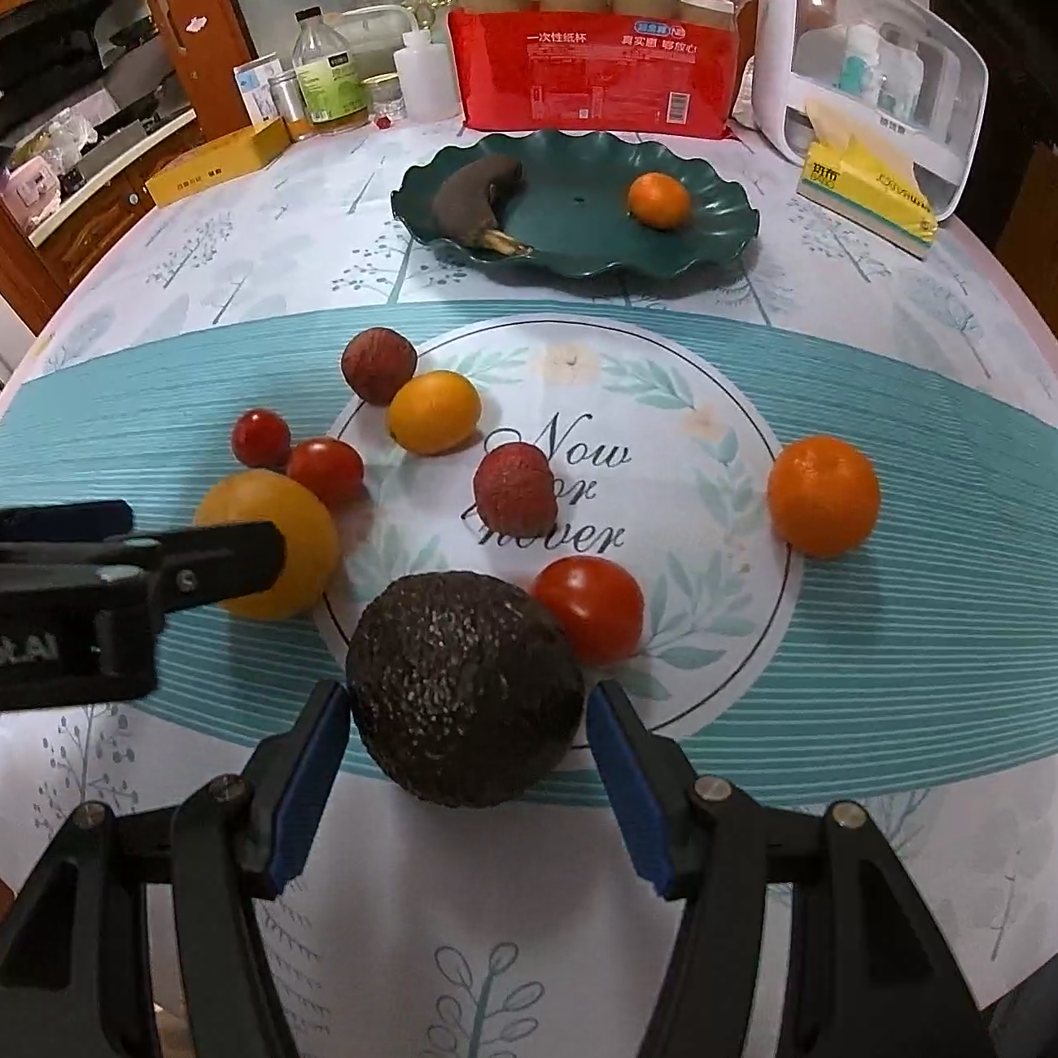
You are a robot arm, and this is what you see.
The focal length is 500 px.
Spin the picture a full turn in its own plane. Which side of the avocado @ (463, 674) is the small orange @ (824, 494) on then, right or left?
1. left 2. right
2
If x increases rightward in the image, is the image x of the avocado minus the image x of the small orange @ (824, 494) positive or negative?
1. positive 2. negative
2
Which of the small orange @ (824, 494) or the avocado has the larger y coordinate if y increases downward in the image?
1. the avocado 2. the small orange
1
